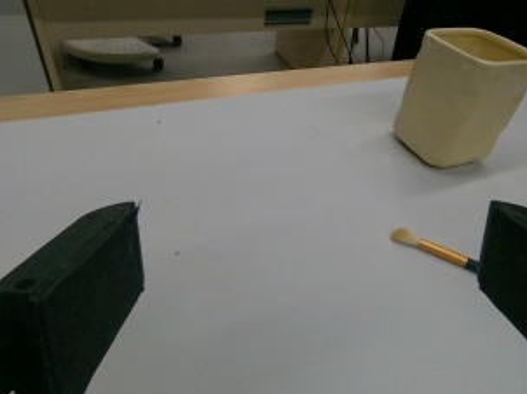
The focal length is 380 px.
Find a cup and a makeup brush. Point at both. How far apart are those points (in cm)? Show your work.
Cup: pixel (475, 68), depth ≈ 29.6 cm
Makeup brush: pixel (402, 236), depth ≈ 28.7 cm
Difference in the image plane ≈ 14.5 cm
Depth difference = 29.6 - 28.7 = 0.9 cm
Distance = √(difference in the image plane² + depth difference²) = √(14.5² + 0.9²) = 14.5 cm
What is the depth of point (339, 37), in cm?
165.4
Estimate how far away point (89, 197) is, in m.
0.287
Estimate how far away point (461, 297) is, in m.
0.252
